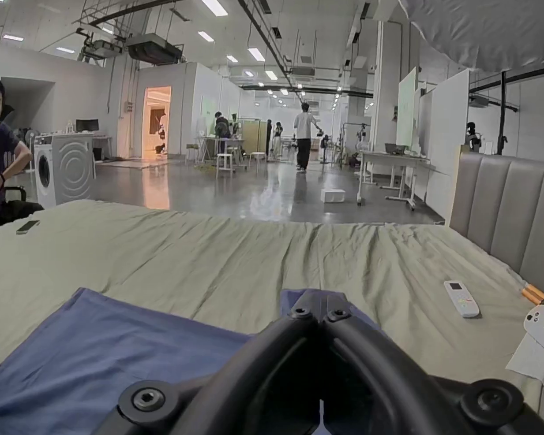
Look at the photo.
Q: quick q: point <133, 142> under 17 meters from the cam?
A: Yes.
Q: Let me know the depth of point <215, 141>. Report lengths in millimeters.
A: 6414 millimeters.
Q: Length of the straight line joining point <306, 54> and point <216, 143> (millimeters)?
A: 4221 millimeters.
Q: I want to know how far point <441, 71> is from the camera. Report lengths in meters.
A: 4.807 meters.
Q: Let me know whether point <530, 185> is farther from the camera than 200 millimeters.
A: Yes.
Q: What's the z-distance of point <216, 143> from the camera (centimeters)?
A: 625.3 centimeters.
